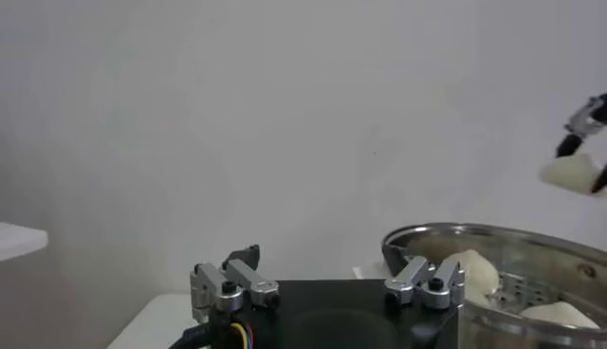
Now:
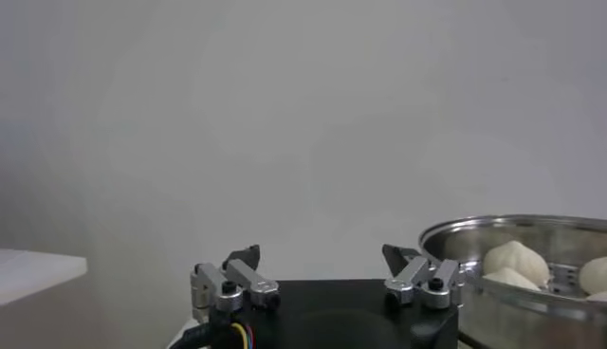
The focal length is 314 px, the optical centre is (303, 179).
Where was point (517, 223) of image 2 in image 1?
[475, 232]
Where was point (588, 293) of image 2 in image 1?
[531, 303]
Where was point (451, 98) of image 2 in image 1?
[432, 103]
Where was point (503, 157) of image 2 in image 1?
[473, 166]
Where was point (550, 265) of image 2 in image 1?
[501, 274]
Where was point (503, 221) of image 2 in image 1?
[463, 229]
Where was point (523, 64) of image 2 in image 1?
[502, 78]
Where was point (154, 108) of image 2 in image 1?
[130, 80]
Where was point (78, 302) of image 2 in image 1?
[36, 272]
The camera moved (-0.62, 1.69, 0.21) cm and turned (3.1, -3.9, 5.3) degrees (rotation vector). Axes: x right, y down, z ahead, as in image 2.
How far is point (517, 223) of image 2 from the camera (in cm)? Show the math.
In image 1: (475, 232)
Lens distortion: small
Corrected for the turn = (475, 232) rotated by (-3.1, 3.9, -5.3) degrees = (511, 234)
Parallax in y = 234 - 223 = 11 px
Pixels from centre = 234 - 179 = 55 px
Depth = (focal length * move down - pixels from centre * move ahead) / parallax = (314 * 1.69 - 55 * 0.21) / 11 = (530.66 - 11.55) / 11 = 519.11 / 11 = 47.2 cm
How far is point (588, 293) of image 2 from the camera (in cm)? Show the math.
In image 1: (531, 303)
Lens distortion: small
Corrected for the turn = (531, 303) rotated by (-3.1, 3.9, -5.3) degrees = (584, 306)
Parallax in y = 306 - 293 = 13 px
Pixels from centre = 306 - 179 = 127 px
Depth = (focal length * move down - pixels from centre * move ahead) / parallax = (314 * 1.69 - 127 * 0.21) / 13 = (530.66 - 26.67) / 13 = 503.99 / 13 = 38.8 cm
